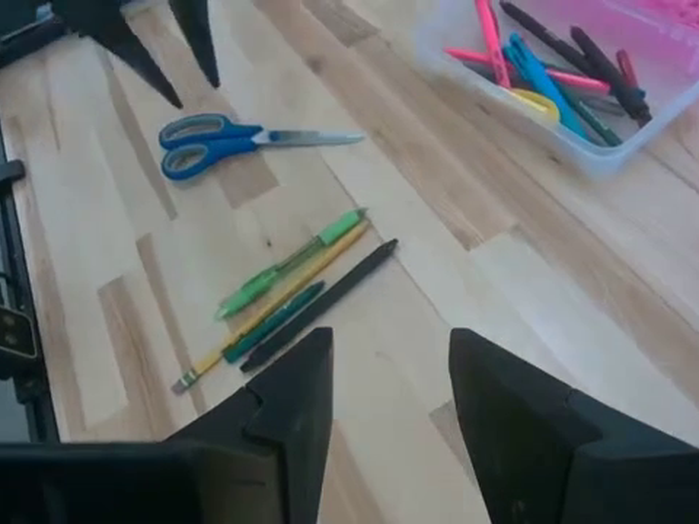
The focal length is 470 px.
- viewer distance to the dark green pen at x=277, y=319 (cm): 34.4
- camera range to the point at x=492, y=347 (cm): 9.5
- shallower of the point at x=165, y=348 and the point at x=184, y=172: point at x=165, y=348
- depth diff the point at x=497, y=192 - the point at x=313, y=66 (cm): -11.4
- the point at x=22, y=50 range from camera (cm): 59.7
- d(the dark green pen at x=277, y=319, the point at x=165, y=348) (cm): 9.0
